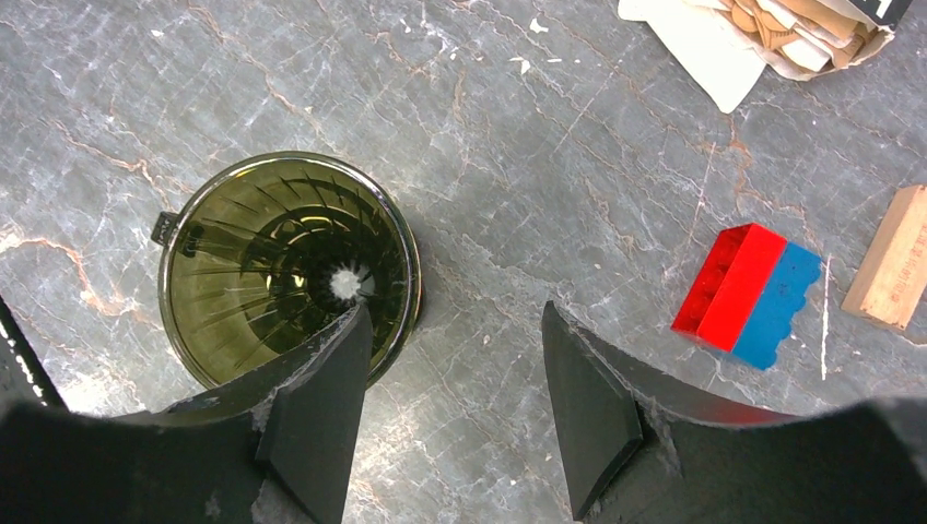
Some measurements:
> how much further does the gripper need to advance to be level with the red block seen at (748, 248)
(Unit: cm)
7.1cm
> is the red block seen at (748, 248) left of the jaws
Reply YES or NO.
NO
